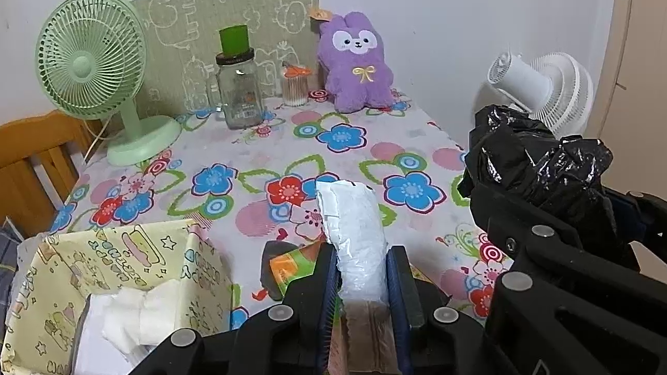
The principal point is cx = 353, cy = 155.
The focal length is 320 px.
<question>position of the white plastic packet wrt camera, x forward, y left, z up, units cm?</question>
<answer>(11.6, 0.1, -2.5)</answer>
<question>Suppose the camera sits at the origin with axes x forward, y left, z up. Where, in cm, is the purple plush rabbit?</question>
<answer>(58.9, 0.5, 20.7)</answer>
